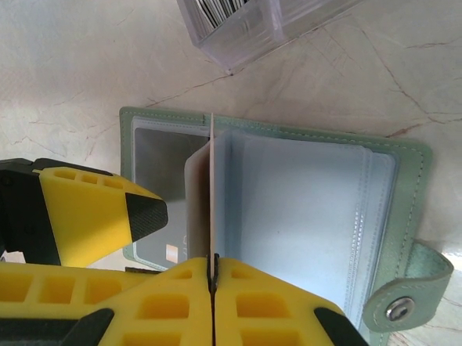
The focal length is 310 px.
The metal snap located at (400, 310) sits 0.108 metres from the camera.
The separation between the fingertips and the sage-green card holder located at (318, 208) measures 0.070 metres.
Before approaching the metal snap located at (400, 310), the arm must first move 0.067 metres right and 0.023 metres down.
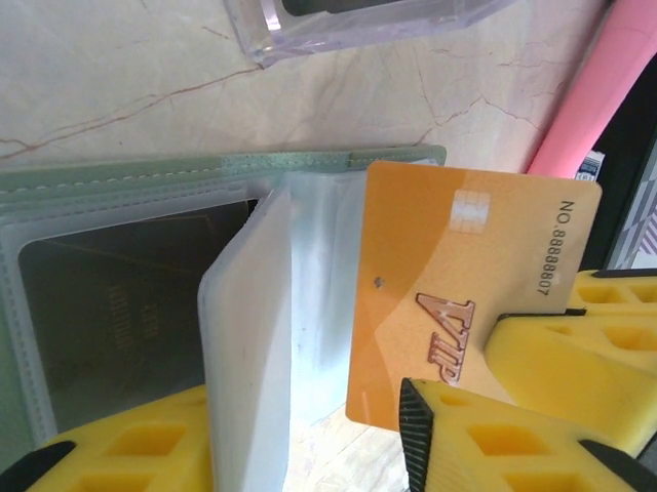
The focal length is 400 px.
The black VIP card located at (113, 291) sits 0.090 metres from the camera.
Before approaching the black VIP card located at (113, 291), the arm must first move 0.048 metres left and 0.024 metres up.
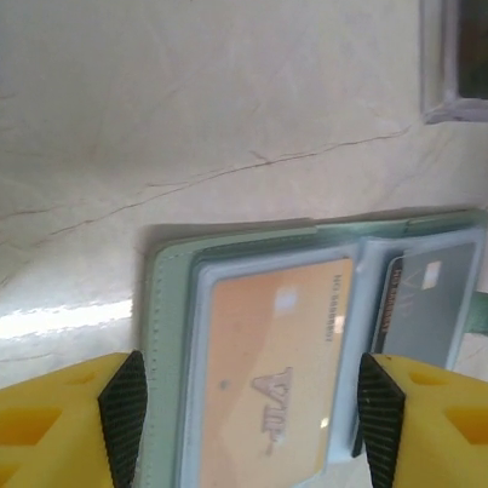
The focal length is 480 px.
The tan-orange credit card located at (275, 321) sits 0.146 metres from the camera.
